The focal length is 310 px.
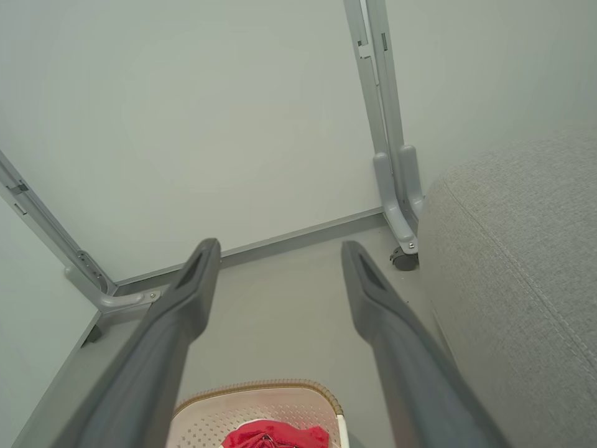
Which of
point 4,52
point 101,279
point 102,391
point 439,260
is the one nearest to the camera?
point 102,391

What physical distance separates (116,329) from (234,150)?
690mm

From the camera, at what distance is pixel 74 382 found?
0.796 metres

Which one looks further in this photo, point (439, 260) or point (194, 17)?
point (194, 17)

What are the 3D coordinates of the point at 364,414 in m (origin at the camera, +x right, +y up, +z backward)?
(0.114, -0.330, -0.538)

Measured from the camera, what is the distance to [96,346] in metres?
0.889

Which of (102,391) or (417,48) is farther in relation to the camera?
(417,48)

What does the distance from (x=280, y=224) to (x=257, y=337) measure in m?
0.327

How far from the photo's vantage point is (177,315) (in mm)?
78

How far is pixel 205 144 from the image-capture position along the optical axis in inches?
30.41

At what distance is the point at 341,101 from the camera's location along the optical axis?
0.739 meters

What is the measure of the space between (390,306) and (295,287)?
0.778 m

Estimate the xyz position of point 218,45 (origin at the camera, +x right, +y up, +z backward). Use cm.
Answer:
(-17.7, 39.8, -65.7)

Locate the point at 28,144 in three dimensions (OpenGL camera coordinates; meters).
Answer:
(-0.722, 0.215, -0.735)

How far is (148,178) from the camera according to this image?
812 mm

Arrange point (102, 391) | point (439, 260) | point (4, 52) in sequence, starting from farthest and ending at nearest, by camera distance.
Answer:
1. point (4, 52)
2. point (439, 260)
3. point (102, 391)

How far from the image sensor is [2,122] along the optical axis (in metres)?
0.698

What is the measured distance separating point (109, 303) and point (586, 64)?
53.99 inches

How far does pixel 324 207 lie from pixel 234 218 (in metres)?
0.266

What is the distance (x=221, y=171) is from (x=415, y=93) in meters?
0.514

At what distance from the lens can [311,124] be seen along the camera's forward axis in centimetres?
76.3

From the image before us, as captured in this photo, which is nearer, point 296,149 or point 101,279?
point 296,149

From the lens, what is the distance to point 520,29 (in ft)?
2.186
